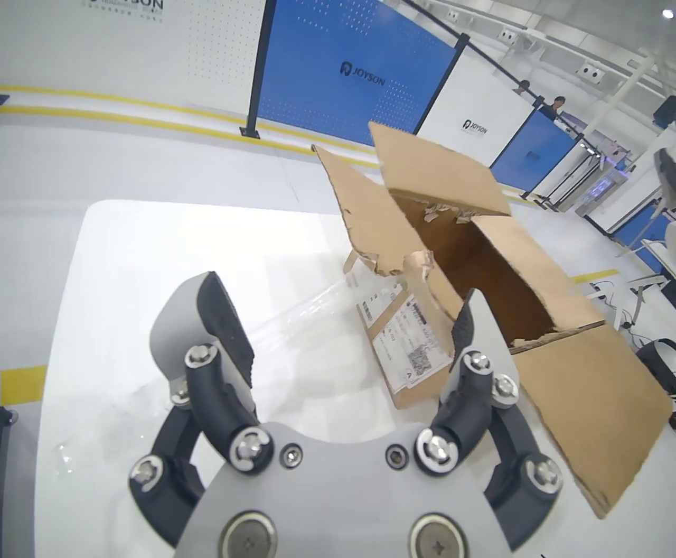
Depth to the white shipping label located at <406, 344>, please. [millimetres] 298
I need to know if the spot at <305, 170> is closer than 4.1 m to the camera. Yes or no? Yes.
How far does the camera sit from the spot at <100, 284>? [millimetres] 275
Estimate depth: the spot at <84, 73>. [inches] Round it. 52
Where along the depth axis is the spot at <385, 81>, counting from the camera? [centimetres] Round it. 193
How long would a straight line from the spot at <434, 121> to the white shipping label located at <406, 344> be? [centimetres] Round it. 271
